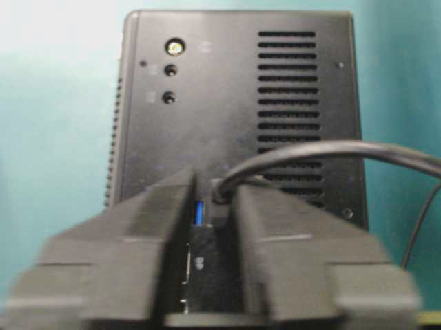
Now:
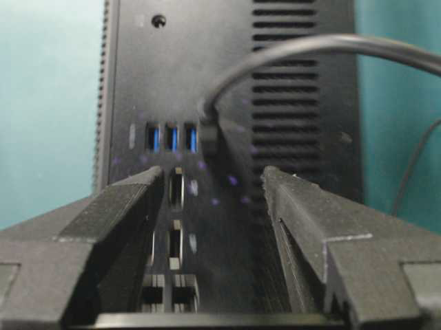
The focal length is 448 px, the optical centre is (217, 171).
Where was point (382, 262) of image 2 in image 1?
on the gripper
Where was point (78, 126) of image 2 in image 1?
[87, 181]
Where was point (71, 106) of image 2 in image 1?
[81, 161]
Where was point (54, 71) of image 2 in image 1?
[67, 126]
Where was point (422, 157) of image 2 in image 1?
[427, 222]
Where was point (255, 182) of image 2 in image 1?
hidden
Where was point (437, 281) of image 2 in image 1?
on the gripper
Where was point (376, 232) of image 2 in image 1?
on the gripper
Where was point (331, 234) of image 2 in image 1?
on the gripper
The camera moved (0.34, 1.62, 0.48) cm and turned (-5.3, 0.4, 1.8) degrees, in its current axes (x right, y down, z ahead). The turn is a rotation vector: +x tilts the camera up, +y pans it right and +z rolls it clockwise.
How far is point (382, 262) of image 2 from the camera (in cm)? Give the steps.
Same point in image 1: it moves with the camera, so can't triangulate
Depth ~ 8.0 cm
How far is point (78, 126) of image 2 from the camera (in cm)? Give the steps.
Same point in image 1: (87, 181)
Lens distortion: small
With the camera's turn undone = (87, 181) rotated by (5.3, -0.4, -1.8) degrees = (83, 144)
Shift in y = 144 - 126 = 18 px
Pixels from centre = 144 - 171 = -27 px
Depth = (focal length * move down - pixels from centre * move ahead) / shift = (448 * 1.62 - (-27) * 0.48) / 18 = (725.76 - (-12.96)) / 18 = 738.72 / 18 = 41.0 cm
